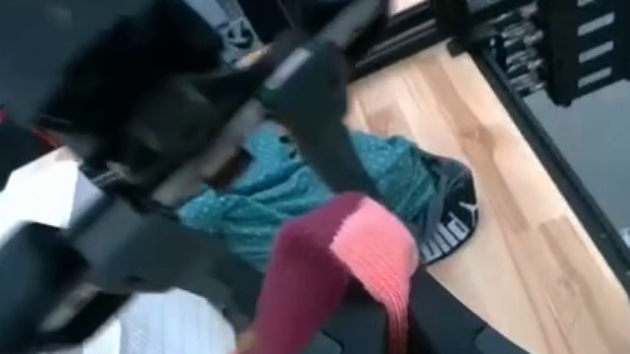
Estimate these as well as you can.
If I'm looking through this camera, how far away is the point at (618, 288)? Use a full sentence.
Answer: The range from the camera to the point at (618, 288) is 333 millimetres.
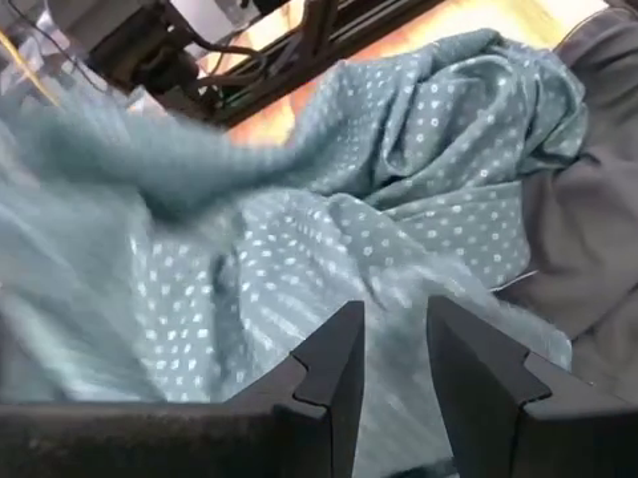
If I'm looking through this camera, how far away is the point at (384, 41)? Use a full sentence.
Answer: The range from the camera to the point at (384, 41) is 416 millimetres.
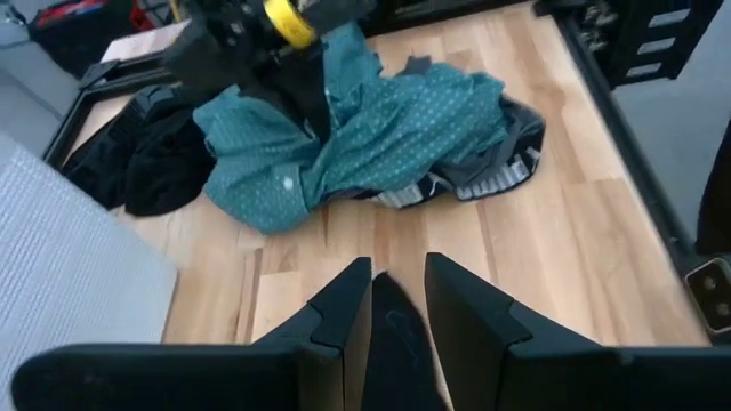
If I'm looking through this camera, how far away is the point at (39, 349)? Use a full sentence.
Answer: The range from the camera to the point at (39, 349) is 244 millimetres.
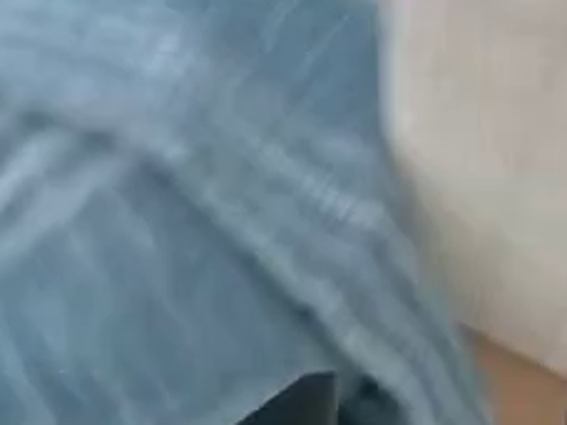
If I'm looking through this camera, how far away is the point at (314, 137)? Use a full sentence.
Answer: The range from the camera to the point at (314, 137) is 247 millimetres.
